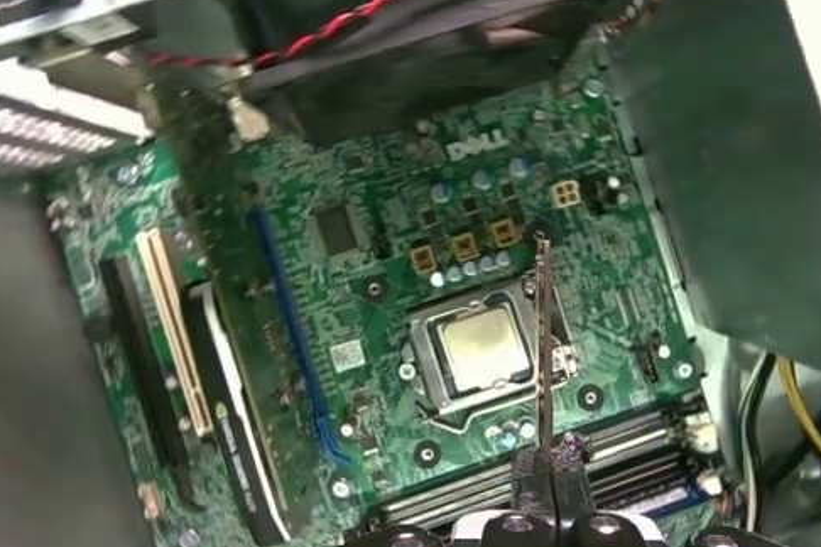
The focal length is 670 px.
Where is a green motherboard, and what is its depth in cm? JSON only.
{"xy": [367, 262], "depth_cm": 29.1}
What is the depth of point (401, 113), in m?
0.242
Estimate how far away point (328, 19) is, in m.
0.152
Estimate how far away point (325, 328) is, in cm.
28.9
